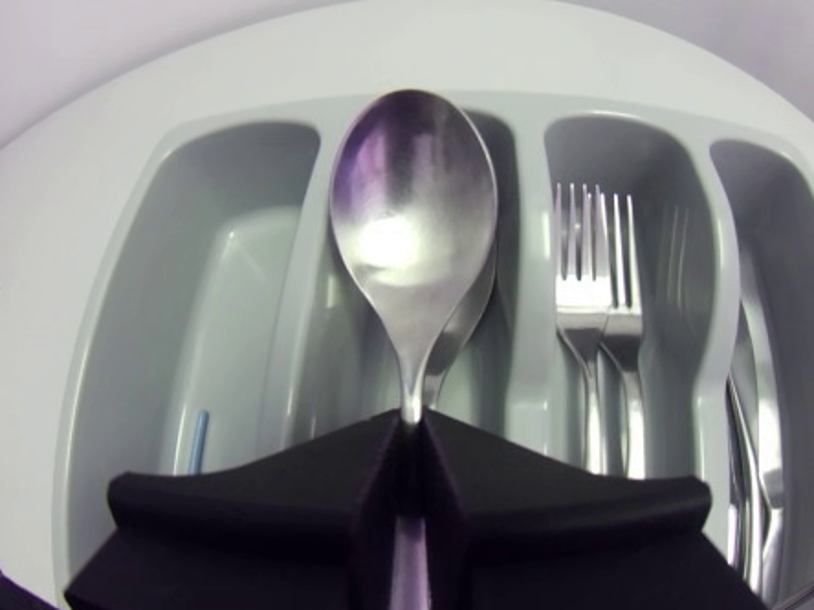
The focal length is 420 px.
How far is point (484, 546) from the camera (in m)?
0.039
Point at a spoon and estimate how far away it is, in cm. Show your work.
Location: (415, 189)
Edges: (341, 258), (486, 258)
Span in the image = 486 - 341 = 145 px
Physical span: about 3.6 cm
Distance from the camera = focal length * physical span / span in the image = 420 * 3.6 / 145 = 10.4 cm
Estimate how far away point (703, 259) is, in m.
0.112
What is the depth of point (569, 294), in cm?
14.3
